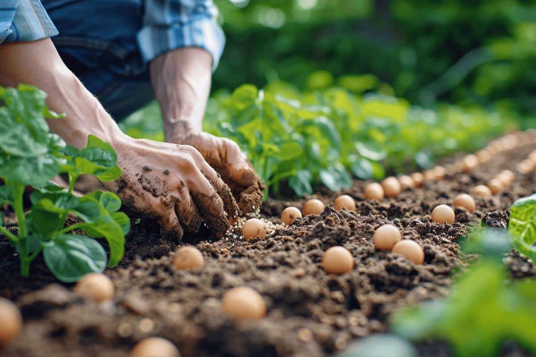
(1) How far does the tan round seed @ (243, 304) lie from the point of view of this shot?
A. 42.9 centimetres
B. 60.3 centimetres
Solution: B
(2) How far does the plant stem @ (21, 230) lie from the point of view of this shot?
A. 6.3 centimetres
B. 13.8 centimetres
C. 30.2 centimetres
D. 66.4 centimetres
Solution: D
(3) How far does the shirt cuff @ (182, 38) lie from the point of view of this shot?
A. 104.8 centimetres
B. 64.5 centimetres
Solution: A
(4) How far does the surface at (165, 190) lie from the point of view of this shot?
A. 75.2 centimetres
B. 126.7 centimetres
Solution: A
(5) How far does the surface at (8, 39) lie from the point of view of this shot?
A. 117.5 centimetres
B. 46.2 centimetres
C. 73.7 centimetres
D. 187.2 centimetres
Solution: C
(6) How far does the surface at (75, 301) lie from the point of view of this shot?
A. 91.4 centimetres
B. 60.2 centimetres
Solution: B
